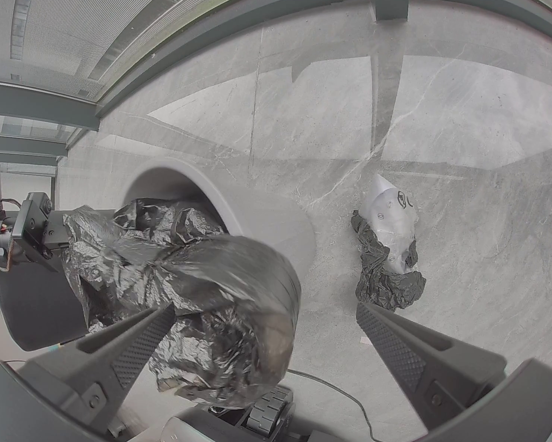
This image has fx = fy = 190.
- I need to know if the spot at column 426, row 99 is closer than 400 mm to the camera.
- Yep.
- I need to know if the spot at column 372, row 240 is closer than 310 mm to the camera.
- Yep.
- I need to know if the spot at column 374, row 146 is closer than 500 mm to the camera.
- Yep.
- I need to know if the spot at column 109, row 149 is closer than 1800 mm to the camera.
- Yep.
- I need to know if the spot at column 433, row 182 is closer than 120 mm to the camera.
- Nope.
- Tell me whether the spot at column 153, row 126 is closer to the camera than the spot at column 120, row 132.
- Yep.
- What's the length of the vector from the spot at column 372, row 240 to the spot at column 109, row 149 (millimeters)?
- 1133 mm.
